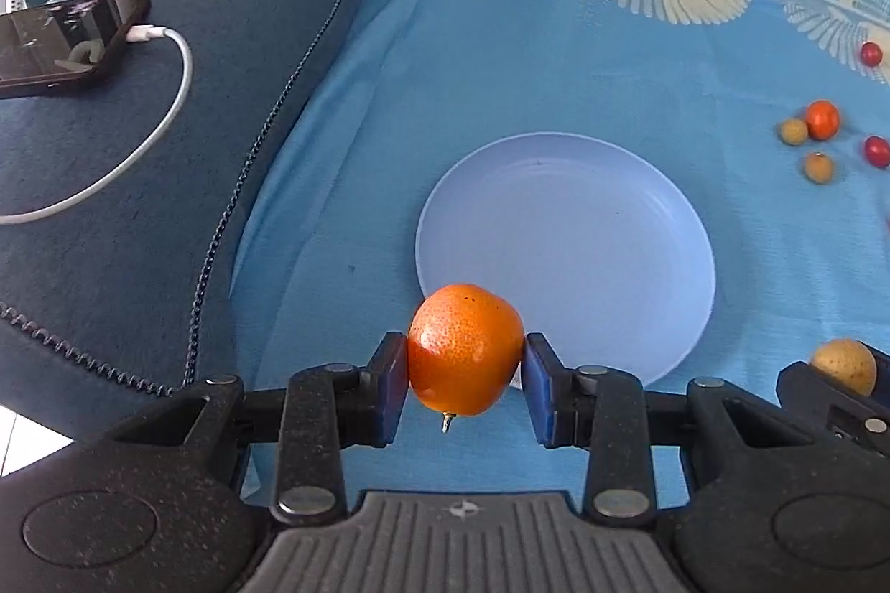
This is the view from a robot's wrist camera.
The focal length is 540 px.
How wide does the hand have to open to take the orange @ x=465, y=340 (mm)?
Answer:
About 34 mm
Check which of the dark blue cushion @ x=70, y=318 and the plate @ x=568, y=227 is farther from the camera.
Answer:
The plate
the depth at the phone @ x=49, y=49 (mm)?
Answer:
About 222 mm
